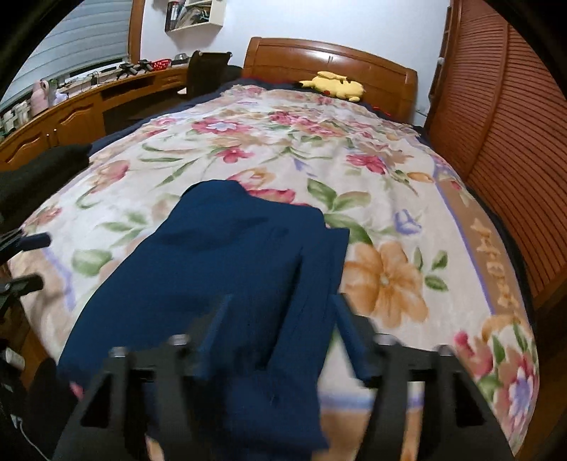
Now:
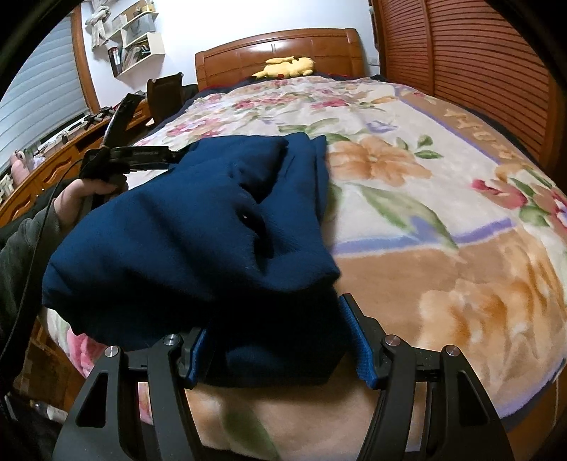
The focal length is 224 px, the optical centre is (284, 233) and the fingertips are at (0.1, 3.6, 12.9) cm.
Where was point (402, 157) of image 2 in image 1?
[411, 284]
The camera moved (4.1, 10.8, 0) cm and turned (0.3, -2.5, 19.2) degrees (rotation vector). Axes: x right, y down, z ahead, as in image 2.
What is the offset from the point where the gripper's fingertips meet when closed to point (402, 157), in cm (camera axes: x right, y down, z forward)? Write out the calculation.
In image 1: (411, 284)
Lens distortion: too large to triangulate
Depth by eye ≈ 24.8 cm
Right of the camera ≈ 15.2 cm
Down from the camera ≈ -9.8 cm
From the fingertips = (right, down, depth) − fingertips = (15.2, -9.8, 24.8) − (0.1, 3.6, 12.9) = (15.1, -13.4, 11.9) cm
Between the fingers? no
